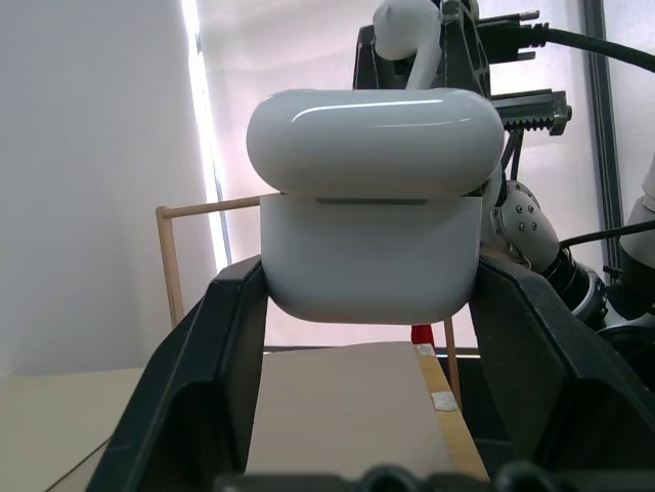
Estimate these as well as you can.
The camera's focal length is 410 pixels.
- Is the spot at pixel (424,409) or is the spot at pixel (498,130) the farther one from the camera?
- the spot at pixel (424,409)
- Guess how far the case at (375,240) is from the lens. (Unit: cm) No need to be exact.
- 9 centimetres
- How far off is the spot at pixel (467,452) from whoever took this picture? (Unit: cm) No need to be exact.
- 37 centimetres
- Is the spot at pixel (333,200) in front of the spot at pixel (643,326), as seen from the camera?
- yes
